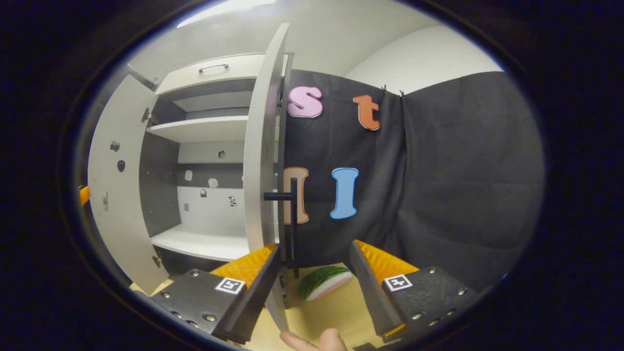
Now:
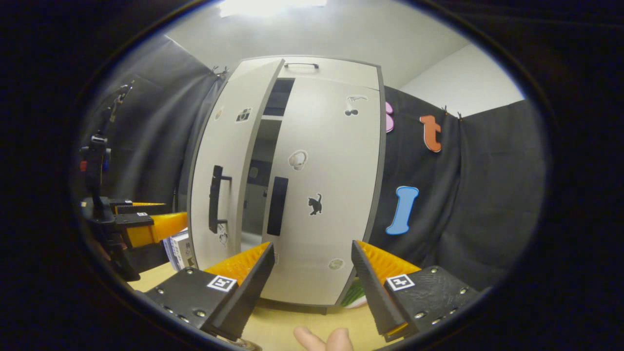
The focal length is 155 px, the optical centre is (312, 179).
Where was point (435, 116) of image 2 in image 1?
[372, 95]
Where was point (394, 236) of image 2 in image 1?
[341, 220]
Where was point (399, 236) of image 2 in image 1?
[347, 220]
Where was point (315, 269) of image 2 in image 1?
hidden
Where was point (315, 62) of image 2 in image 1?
[225, 62]
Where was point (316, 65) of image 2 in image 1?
[225, 65]
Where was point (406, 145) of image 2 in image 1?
[339, 126]
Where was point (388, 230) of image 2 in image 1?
[332, 214]
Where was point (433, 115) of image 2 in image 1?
[369, 95]
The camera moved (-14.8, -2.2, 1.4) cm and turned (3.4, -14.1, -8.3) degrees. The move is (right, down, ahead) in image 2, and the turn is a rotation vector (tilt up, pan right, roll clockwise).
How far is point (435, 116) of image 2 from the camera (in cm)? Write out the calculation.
Match in image 1: (372, 95)
Lens distortion: too large to triangulate
Estimated depth ~ 69.7 cm
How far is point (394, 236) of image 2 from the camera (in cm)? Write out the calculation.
Match in image 1: (341, 220)
Lens distortion: too large to triangulate
Estimated depth ~ 75.0 cm
